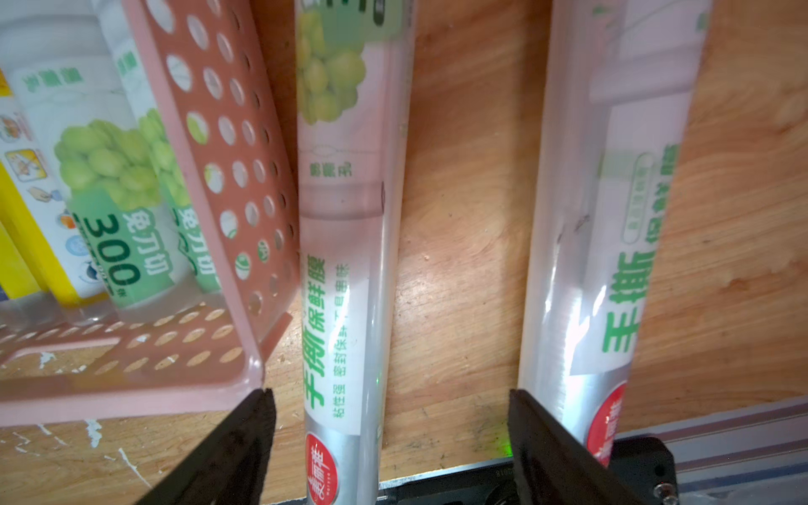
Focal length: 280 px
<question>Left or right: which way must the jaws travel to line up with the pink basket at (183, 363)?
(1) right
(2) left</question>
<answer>2</answer>
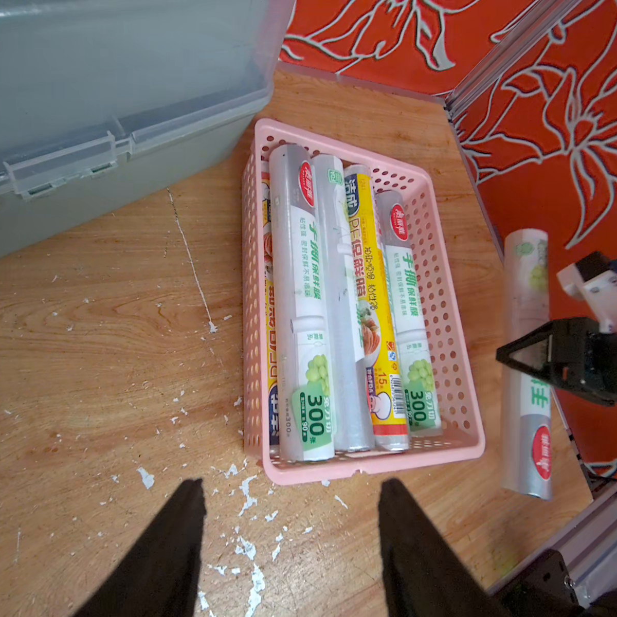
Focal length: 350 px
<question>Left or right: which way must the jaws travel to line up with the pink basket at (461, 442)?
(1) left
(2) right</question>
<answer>2</answer>
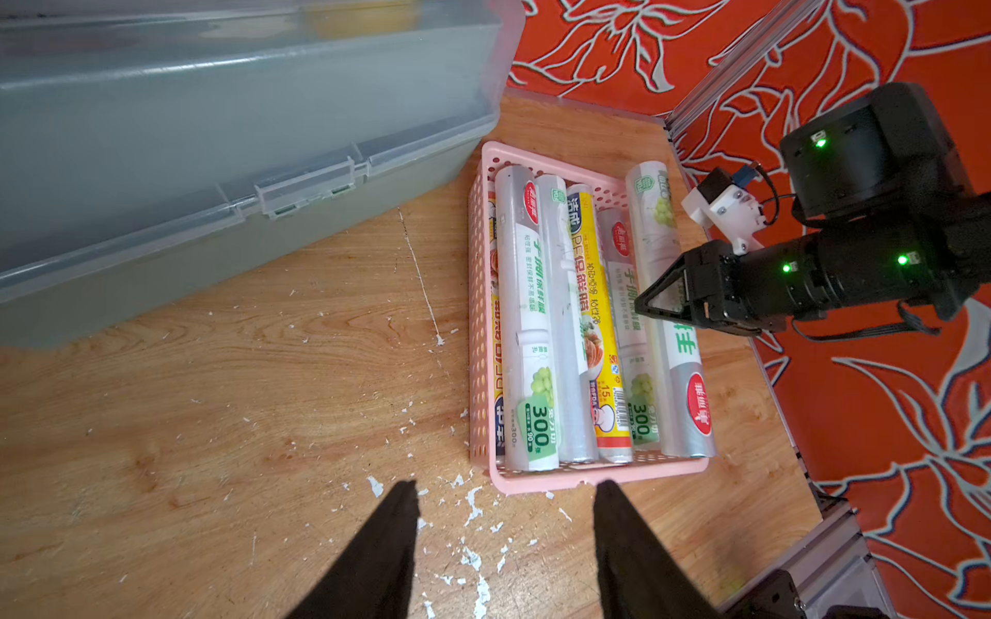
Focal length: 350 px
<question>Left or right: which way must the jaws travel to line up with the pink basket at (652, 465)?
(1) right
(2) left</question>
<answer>1</answer>
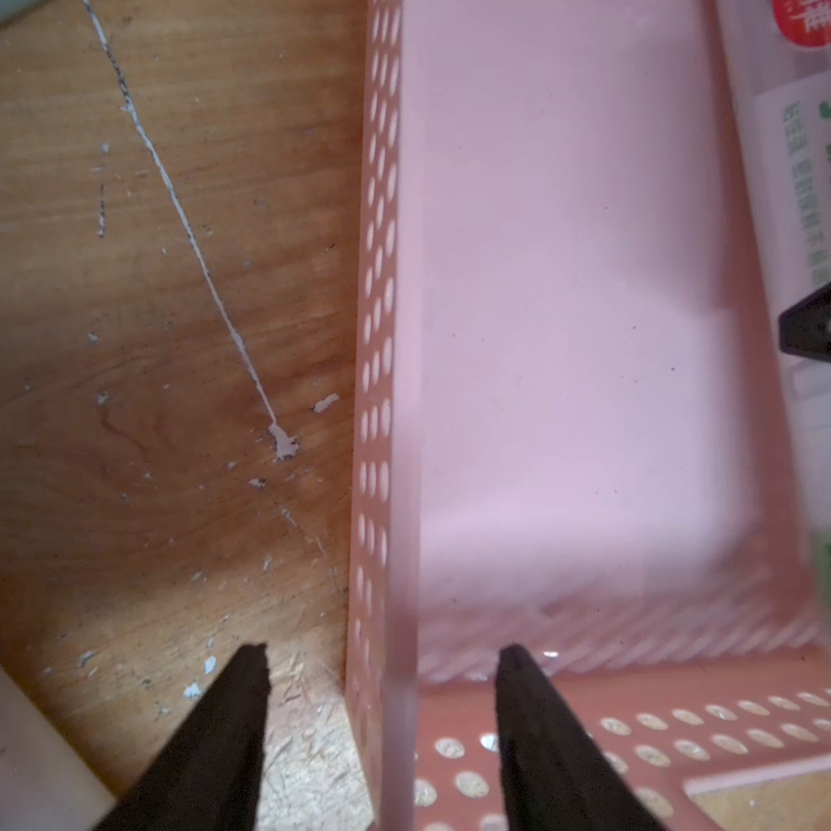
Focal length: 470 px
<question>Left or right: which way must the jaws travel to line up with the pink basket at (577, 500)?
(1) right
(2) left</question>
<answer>1</answer>
